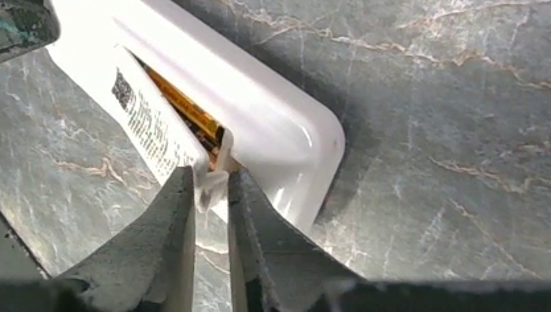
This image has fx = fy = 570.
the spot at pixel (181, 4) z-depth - 7in
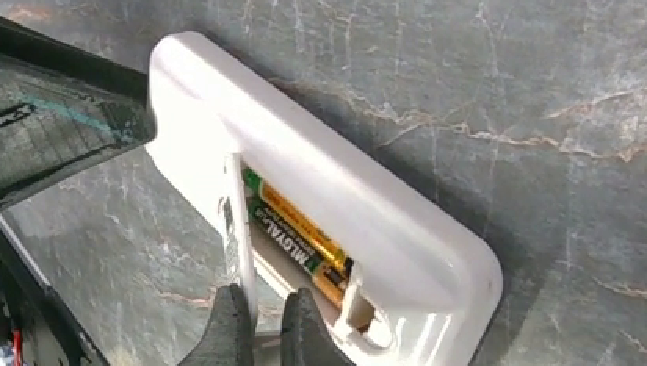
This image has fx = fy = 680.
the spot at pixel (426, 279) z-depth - 6in
